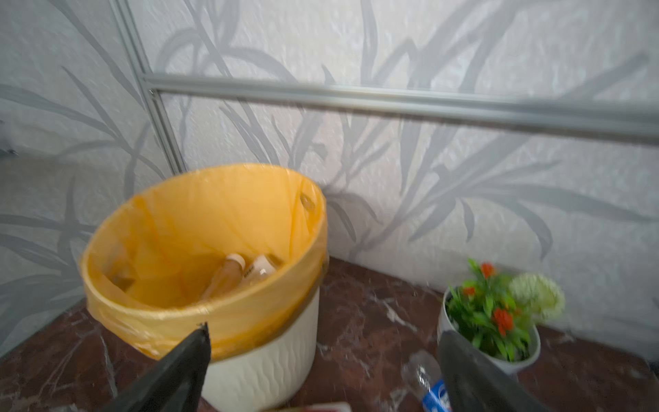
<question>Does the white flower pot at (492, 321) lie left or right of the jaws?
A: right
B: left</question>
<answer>A</answer>
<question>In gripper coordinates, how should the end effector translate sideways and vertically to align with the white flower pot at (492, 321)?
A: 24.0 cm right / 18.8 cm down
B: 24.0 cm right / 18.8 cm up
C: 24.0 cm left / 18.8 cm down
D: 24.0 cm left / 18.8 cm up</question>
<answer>A</answer>
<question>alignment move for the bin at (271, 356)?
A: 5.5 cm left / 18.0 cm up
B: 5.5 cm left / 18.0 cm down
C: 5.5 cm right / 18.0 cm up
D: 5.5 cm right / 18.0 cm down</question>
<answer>B</answer>
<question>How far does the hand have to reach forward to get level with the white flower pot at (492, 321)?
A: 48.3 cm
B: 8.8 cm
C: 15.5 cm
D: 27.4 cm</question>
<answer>C</answer>
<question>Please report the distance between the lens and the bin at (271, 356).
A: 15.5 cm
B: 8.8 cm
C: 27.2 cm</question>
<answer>C</answer>
